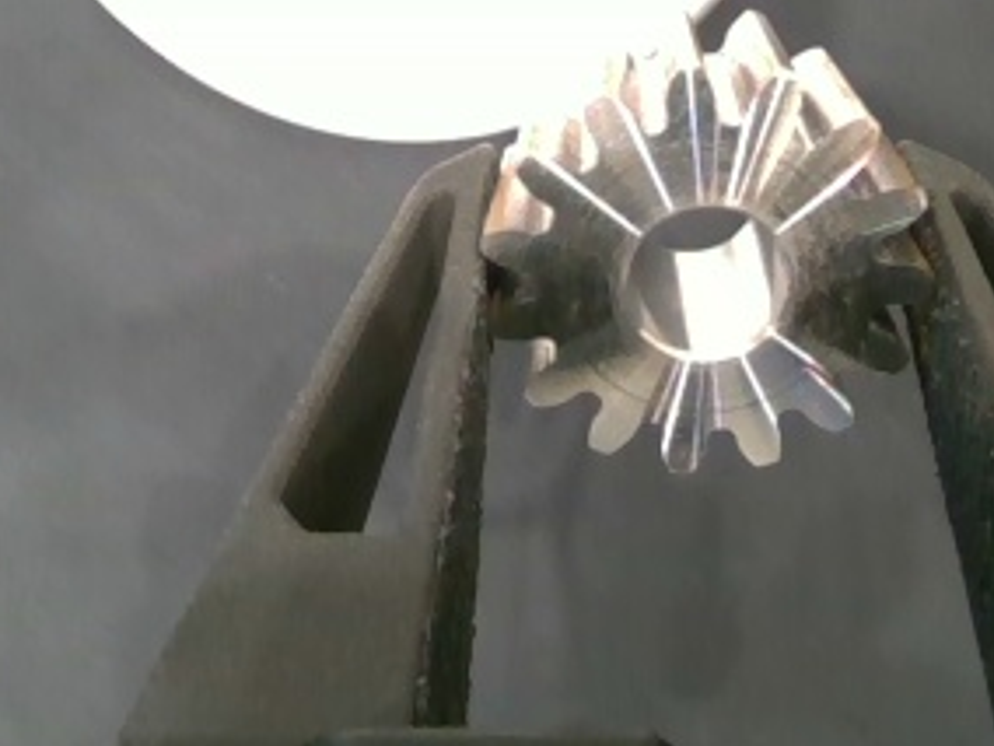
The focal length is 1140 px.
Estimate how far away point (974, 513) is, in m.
0.093
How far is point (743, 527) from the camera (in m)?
0.212
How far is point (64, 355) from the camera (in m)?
0.218
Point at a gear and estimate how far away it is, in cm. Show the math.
Location: (698, 306)
Opposite edges: (531, 386), (881, 136)
Size in pixels = √((881 - 531)² + (386 - 136)²) = 430 px
Real size ≈ 4.1 cm
Distance = focal length · real size / size in pixels = 1140 · 4.1 / 430 = 10.9 cm
